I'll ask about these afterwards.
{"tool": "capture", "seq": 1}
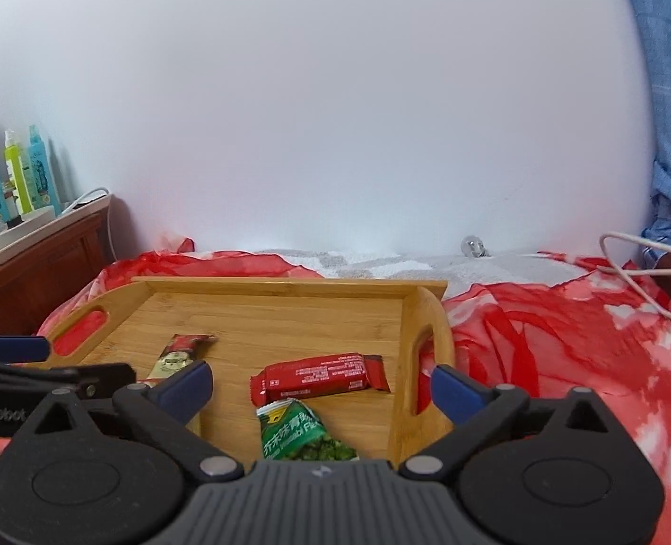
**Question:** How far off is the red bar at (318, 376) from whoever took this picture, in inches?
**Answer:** 8.8

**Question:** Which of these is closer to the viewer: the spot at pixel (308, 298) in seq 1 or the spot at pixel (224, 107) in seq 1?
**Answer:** spot at pixel (308, 298) in seq 1

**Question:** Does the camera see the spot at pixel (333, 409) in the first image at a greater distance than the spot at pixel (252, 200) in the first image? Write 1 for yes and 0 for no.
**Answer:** 0

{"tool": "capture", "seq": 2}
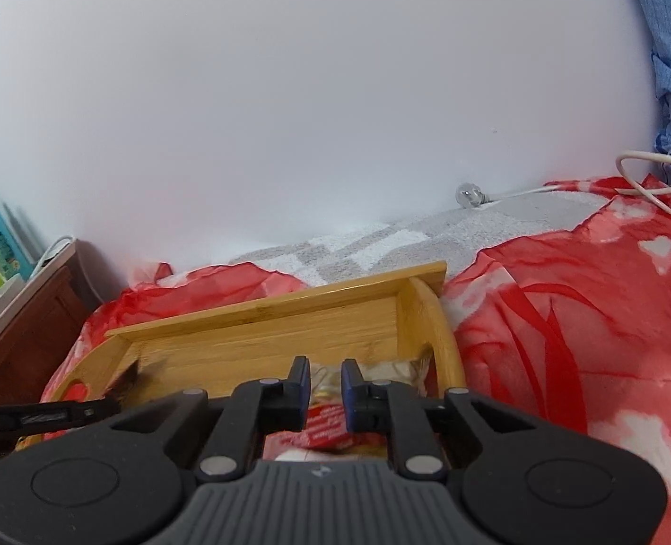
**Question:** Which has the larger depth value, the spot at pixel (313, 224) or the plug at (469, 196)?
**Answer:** spot at pixel (313, 224)

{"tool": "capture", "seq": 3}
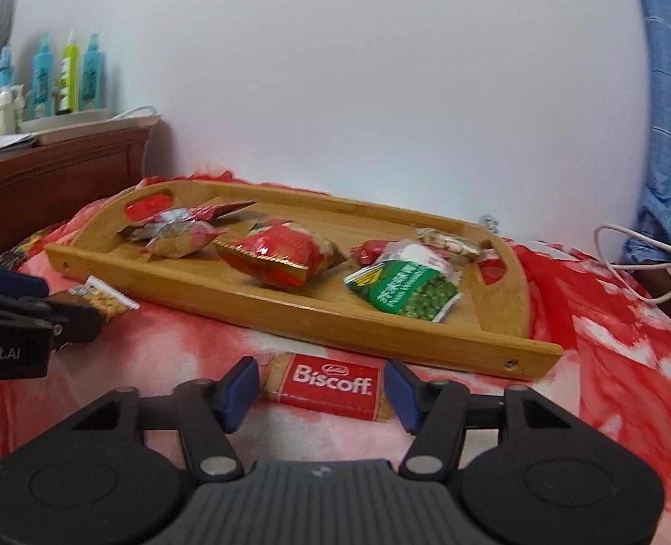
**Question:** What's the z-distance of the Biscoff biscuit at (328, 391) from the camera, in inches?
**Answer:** 6.2

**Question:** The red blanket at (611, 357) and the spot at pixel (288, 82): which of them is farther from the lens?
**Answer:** spot at pixel (288, 82)

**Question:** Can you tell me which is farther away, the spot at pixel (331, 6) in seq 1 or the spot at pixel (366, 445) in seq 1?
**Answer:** spot at pixel (331, 6) in seq 1

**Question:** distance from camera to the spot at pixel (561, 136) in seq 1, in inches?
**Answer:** 15.5

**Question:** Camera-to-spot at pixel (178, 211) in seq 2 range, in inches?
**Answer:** 19.0

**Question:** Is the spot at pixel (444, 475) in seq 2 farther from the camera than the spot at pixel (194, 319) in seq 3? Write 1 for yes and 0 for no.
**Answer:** 0

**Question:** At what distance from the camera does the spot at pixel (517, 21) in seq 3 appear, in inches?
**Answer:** 16.4

